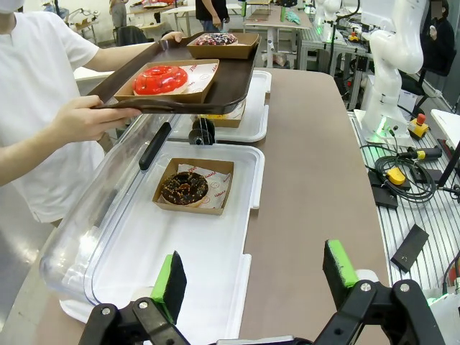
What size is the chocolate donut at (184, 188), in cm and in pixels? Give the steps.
Real span ≈ 9.1 cm
Edge pixels: (162, 186), (207, 191)
Apparent span = √((207 − 162)² + (191 − 186)²) = 45 px
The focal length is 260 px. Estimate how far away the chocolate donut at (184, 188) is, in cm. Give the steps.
Distance from the camera = focal length × real span / apparent span = 260 × 9.1 / 45 = 52.6 cm
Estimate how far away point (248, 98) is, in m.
0.806
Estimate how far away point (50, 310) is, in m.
0.343
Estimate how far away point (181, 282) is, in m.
0.125
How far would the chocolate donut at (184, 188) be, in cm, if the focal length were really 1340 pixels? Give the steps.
Distance from the camera = focal length × real span / apparent span = 1340 × 9.1 / 45 = 271.0 cm
